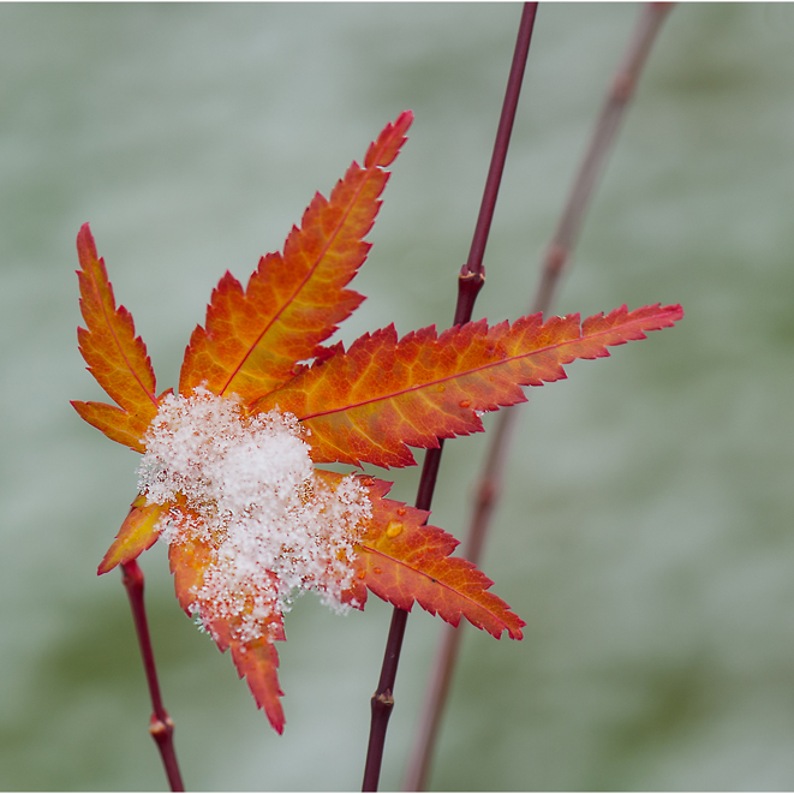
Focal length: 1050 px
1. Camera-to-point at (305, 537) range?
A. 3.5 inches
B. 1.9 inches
A.
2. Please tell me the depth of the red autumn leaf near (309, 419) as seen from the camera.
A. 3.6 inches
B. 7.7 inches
A.
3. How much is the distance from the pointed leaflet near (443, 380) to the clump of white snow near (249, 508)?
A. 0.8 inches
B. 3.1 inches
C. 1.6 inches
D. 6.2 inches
A.
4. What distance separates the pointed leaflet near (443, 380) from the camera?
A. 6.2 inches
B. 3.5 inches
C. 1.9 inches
B.
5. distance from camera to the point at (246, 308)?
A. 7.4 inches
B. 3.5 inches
B.
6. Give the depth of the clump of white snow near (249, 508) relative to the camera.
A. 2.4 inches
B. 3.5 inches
B.
